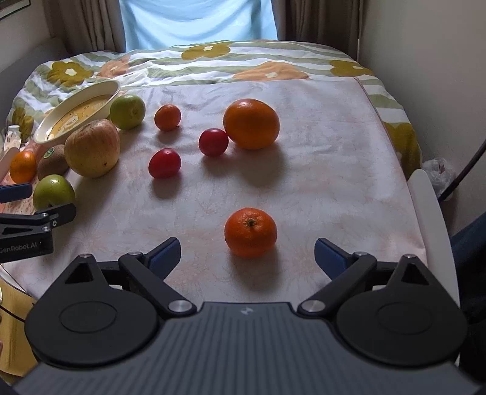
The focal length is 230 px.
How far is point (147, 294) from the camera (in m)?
0.063
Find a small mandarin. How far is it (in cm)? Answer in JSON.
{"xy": [251, 232], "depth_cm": 15.5}
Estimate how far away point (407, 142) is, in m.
0.494
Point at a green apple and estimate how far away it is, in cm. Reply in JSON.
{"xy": [53, 191], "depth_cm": 17.1}
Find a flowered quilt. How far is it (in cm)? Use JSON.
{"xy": [213, 64], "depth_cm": 89.3}
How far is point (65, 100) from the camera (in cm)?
35.0
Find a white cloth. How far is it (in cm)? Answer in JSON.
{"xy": [334, 170], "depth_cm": 22.0}
